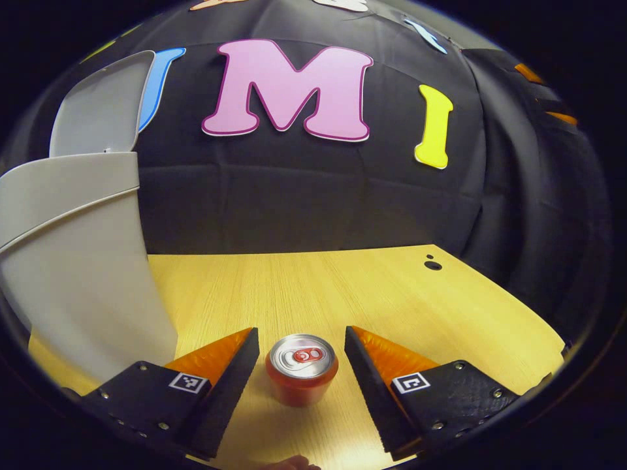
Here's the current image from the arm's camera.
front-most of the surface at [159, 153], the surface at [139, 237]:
the surface at [139, 237]
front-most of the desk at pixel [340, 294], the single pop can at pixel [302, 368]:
the single pop can
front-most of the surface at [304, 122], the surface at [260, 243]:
the surface at [304, 122]
